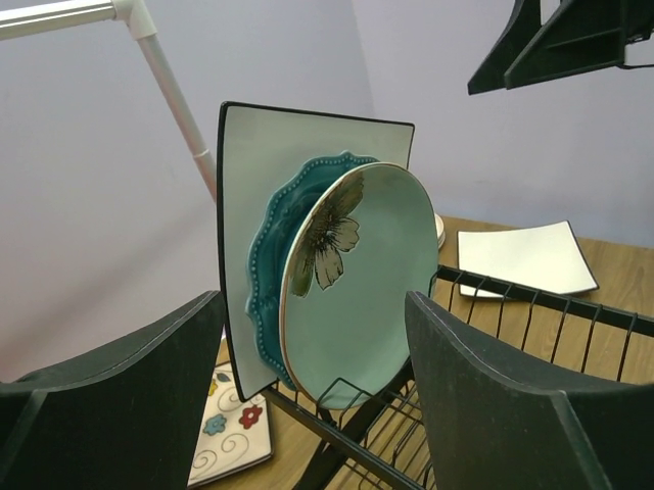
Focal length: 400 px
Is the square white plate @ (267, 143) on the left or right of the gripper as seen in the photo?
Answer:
Easy: left.
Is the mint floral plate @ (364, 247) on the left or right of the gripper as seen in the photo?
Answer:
Easy: right.
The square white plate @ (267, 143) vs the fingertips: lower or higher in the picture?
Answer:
The square white plate @ (267, 143) is higher in the picture.
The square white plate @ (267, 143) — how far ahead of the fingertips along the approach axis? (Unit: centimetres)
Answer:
That'd be 15.8 centimeters.
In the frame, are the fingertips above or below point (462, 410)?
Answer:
In the frame, the fingertips are above point (462, 410).
